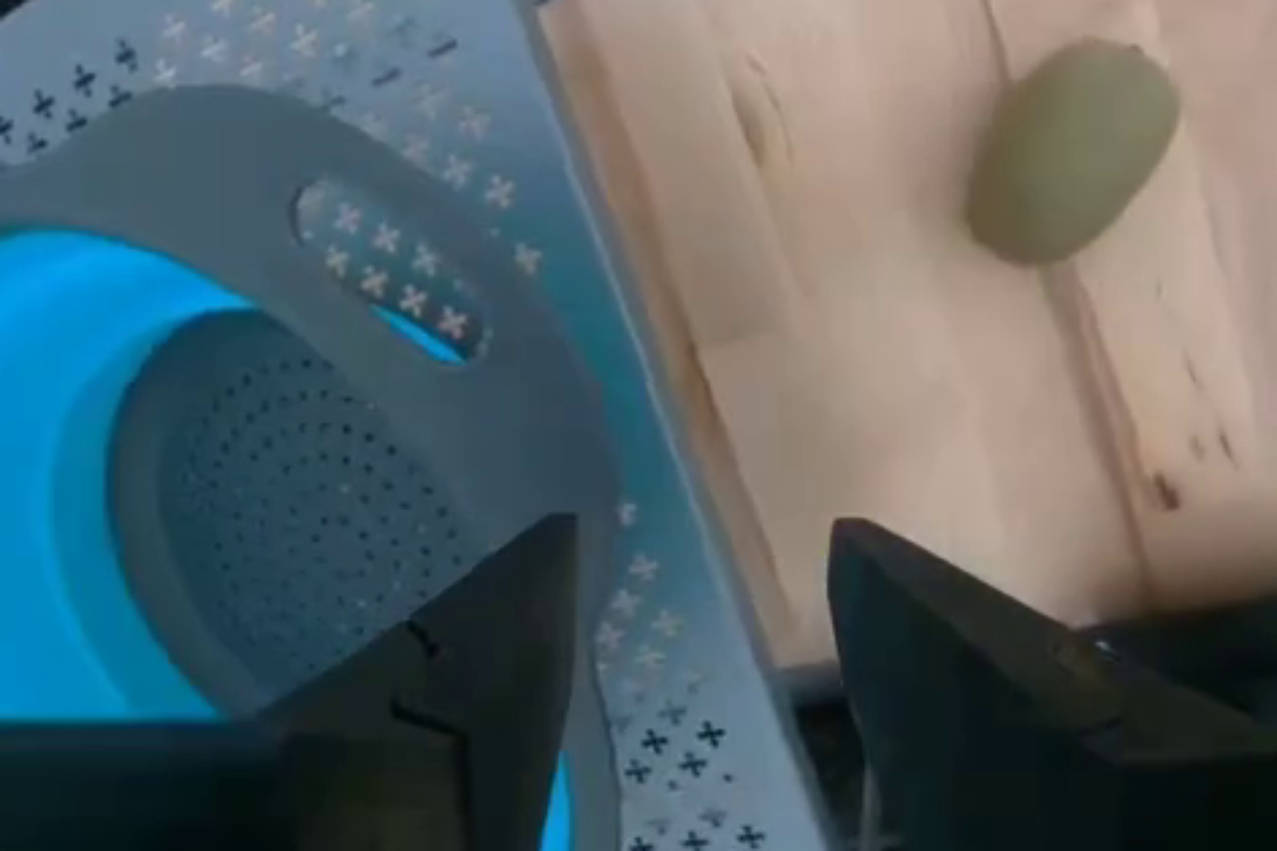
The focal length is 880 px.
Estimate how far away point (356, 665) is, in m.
0.067
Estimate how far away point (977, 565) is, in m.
0.351
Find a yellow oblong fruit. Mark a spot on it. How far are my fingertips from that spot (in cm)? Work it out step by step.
Where the fingertips would meet: at (724, 548), depth ≈ 10.9 cm
Yellow oblong fruit: at (1083, 131), depth ≈ 26.0 cm
Ahead = object depth - fingertip depth = 26.0 - 10.9 = 15.1 cm
Right of the fingertips ≈ 12.2 cm
Down from the fingertips ≈ -9.8 cm
Distance = sqrt(ahead^2 + right^2 + down^2) = sqrt(15.1^2 + 12.2^2 + (-9.8)^2) = 21.7 cm
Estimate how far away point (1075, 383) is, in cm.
32.1
